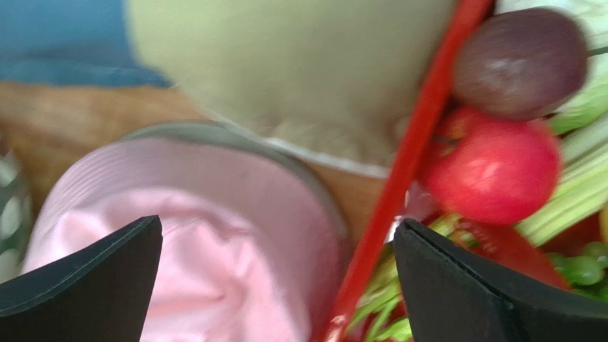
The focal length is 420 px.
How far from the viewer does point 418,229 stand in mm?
132

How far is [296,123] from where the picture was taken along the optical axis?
0.309m

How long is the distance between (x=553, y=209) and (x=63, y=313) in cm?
29.8

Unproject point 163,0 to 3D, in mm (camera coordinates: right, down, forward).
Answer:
(-75, -91, 220)

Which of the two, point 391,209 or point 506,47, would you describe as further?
point 391,209

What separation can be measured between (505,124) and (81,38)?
9.92 inches

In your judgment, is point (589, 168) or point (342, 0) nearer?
point (342, 0)

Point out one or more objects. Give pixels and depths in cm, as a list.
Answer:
- red tray (412, 150): 25.7 cm
- spring onion (607, 175): 28.1 cm
- red fruit (490, 169): 24.7 cm

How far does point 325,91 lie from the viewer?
27.2 cm

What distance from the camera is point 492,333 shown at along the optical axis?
3.25 inches

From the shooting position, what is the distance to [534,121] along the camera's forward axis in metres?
0.248

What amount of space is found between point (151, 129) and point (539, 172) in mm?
293

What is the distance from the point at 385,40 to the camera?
0.817 feet

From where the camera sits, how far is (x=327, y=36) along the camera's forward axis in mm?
239

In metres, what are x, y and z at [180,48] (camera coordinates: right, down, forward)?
(-0.072, -0.071, 0.239)

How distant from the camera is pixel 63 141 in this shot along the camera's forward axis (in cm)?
37.9

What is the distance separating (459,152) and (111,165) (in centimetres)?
23.5

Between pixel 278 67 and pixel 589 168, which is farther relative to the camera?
pixel 589 168
